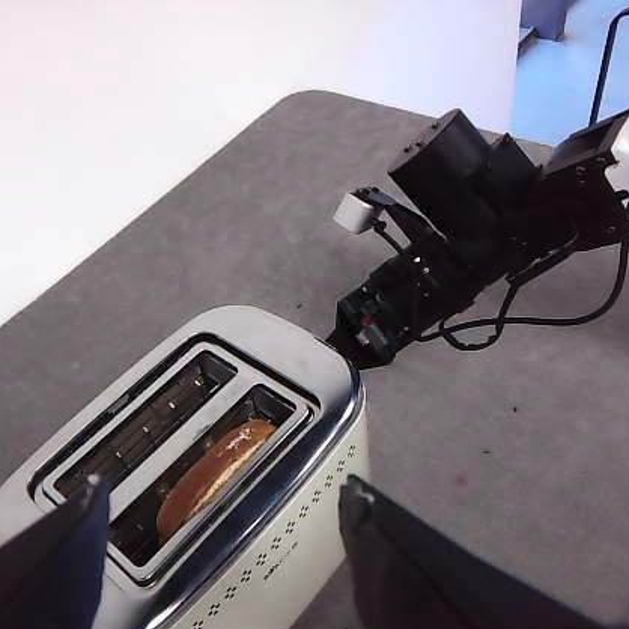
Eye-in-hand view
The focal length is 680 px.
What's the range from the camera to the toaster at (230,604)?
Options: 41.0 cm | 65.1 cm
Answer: 41.0 cm
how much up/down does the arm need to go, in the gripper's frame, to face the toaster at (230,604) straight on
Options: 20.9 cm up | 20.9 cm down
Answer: 20.9 cm down
